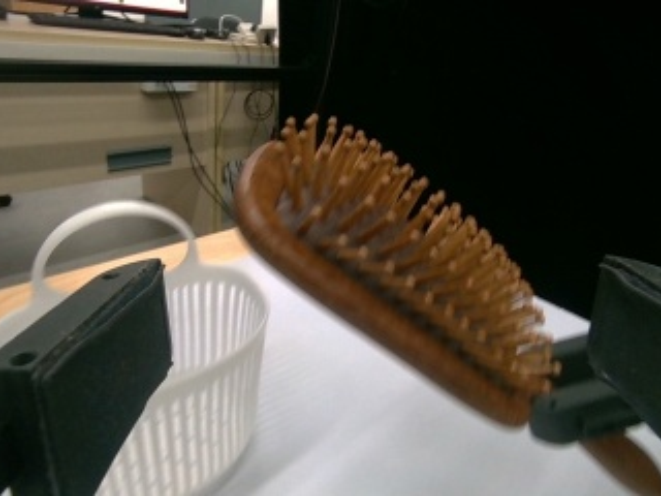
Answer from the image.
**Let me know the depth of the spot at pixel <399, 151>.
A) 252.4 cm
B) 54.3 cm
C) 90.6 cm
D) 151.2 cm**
D

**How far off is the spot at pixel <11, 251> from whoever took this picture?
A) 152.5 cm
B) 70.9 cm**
A

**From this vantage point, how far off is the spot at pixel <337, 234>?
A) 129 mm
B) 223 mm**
A

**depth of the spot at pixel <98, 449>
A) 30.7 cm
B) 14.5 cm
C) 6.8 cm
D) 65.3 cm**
C

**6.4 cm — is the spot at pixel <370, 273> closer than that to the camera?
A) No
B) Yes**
A

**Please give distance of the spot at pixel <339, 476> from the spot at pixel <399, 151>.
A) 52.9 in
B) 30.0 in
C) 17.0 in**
A

